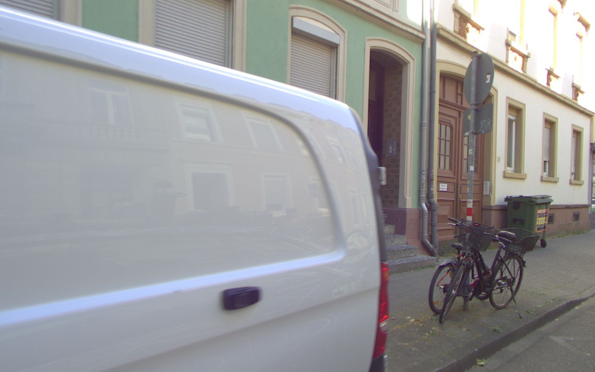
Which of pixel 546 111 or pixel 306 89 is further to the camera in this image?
pixel 546 111

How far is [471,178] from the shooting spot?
9.54 m

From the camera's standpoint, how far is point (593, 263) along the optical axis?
8288mm

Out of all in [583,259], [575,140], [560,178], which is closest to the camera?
[583,259]

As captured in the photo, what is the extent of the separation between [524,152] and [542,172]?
4.94 ft

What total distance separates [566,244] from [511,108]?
3920 mm

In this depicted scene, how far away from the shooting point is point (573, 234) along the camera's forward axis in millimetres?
12660

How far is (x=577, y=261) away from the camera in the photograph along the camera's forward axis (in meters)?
8.40

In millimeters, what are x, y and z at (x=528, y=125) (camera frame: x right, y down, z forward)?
(6857, -1715, 11374)

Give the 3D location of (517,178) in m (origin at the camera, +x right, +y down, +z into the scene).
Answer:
(6.22, -0.20, 10.82)

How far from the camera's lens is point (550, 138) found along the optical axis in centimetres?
1293

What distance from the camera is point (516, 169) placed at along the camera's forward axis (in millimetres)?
11289

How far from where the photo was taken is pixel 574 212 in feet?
45.6

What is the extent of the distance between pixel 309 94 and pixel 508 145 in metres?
10.4

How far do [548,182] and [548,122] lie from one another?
2.01m

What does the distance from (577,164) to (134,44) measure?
17.7 m

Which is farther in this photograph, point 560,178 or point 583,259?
point 560,178

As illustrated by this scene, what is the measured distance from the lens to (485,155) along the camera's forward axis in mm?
10521

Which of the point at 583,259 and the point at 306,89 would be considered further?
the point at 583,259

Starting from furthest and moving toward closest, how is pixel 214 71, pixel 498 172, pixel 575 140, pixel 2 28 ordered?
pixel 575 140
pixel 498 172
pixel 214 71
pixel 2 28

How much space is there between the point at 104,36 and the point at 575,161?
16.8 metres

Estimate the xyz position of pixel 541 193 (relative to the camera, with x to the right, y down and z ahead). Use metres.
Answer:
(6.40, 0.20, 10.00)

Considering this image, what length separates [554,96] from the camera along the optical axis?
12.7 metres
